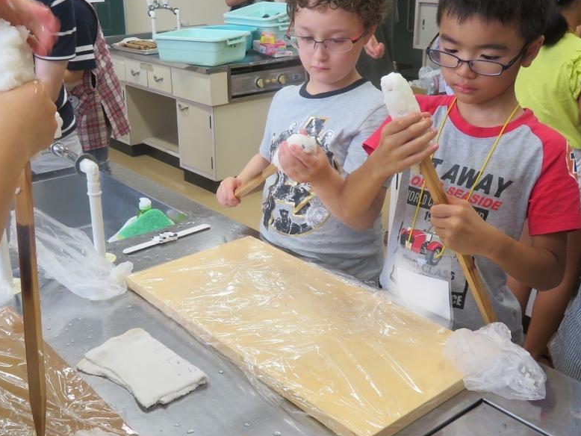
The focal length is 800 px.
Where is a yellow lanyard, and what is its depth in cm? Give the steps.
Pixel: (477, 175)
Edge pixels: (412, 233), (516, 105)
Size in pixels = sqrt((516 - 412)^2 + (233 - 105)^2) = 165 px
Real size ≈ 22.4 cm
Depth = focal length * real size / size in pixels = 800 * 22.4 / 165 = 108.6 cm
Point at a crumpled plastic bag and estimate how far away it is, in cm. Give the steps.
Pixel: (75, 260)
Edge pixels: (12, 214), (122, 293)
Size in pixels = sqrt((122 - 12)^2 + (293 - 214)^2) = 135 px
Real size ≈ 19.5 cm
Depth = focal length * real size / size in pixels = 800 * 19.5 / 135 = 115.6 cm
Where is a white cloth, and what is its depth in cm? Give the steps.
Pixel: (143, 368)
Edge pixels: (87, 352), (206, 382)
Size in pixels = sqrt((206 - 87)^2 + (382 - 352)^2) = 123 px
Real size ≈ 14.3 cm
Depth = focal length * real size / size in pixels = 800 * 14.3 / 123 = 93.0 cm
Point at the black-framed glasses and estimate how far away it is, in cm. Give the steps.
Pixel: (473, 62)
Edge pixels: (427, 56), (516, 62)
Size in pixels = sqrt((516 - 427)^2 + (62 - 56)^2) = 89 px
Real size ≈ 11.8 cm
Depth = focal length * real size / size in pixels = 800 * 11.8 / 89 = 106.1 cm
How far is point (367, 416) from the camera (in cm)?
83.8
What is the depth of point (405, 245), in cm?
116.8
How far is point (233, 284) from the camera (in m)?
1.10
